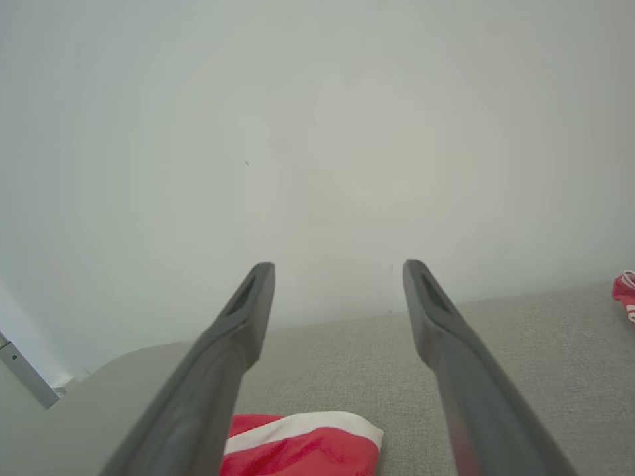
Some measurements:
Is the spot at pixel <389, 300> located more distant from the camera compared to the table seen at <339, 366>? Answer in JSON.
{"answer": true}
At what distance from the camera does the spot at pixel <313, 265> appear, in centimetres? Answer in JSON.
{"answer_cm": 61.3}
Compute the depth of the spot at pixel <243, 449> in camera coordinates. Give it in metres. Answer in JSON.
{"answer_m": 0.237}
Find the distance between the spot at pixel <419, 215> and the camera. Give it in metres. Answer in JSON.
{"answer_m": 0.511}
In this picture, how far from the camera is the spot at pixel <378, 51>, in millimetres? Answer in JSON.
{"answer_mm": 457}
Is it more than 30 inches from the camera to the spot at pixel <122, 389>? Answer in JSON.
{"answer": false}
